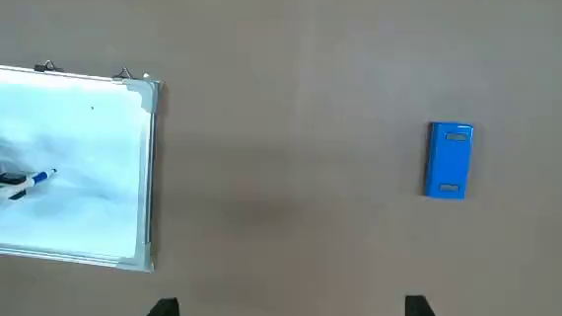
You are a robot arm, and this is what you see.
Operator: gap between jaw tips and the blue eraser?
Robot: 0.435 m
